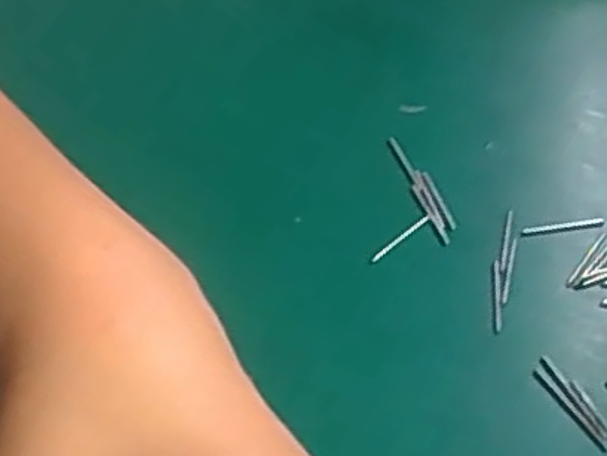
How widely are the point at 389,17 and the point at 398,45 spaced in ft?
0.079

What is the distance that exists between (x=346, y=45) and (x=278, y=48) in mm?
54

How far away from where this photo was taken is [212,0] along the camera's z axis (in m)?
0.563

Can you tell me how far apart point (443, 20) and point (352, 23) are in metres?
0.055

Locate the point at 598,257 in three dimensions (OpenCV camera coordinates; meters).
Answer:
(0.078, 0.008, 0.257)

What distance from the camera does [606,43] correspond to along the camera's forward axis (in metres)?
0.360

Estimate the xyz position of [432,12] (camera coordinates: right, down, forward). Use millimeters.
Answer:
(63, -106, 474)

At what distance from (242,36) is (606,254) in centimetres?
36.1

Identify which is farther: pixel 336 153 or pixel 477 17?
pixel 336 153

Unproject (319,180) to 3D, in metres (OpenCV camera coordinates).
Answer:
(0.011, -0.032, 0.639)

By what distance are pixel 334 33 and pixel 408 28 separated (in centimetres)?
4.9

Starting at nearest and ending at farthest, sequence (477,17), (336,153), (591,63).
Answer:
(591,63) → (477,17) → (336,153)

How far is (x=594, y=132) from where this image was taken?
0.314 m

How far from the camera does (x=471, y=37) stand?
0.486 meters

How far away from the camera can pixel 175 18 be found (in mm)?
601

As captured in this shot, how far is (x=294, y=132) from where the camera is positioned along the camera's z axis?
62.4 cm

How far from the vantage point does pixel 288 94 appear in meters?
0.601

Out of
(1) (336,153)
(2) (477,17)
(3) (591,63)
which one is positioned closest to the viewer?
(3) (591,63)

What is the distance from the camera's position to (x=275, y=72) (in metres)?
0.589

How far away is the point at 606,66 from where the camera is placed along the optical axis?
1.146ft

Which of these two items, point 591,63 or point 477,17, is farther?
point 477,17

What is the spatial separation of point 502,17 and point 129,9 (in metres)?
0.270
